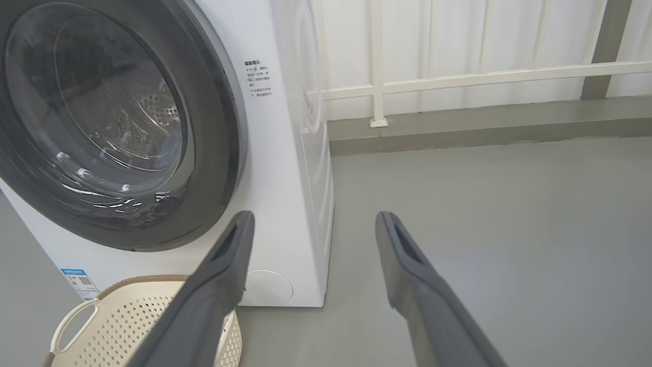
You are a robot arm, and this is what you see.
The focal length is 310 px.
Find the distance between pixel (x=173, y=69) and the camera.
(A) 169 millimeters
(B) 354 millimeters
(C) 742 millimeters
B
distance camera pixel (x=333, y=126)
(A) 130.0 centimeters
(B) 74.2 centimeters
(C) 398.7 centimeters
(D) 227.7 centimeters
A
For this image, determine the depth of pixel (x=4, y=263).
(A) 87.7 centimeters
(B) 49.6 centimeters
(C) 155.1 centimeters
A
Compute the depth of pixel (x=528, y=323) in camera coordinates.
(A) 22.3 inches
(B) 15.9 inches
A
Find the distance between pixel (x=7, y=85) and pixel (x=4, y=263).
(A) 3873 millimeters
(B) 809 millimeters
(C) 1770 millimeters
B
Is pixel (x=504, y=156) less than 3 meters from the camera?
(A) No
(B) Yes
B
